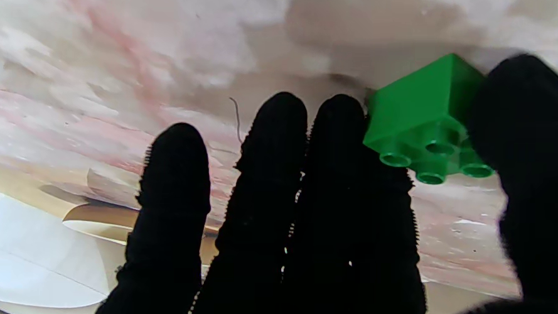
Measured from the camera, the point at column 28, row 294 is 511 millimeters away.
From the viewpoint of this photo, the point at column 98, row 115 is 216 millimeters away.
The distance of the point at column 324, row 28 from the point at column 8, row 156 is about 483 millimeters.
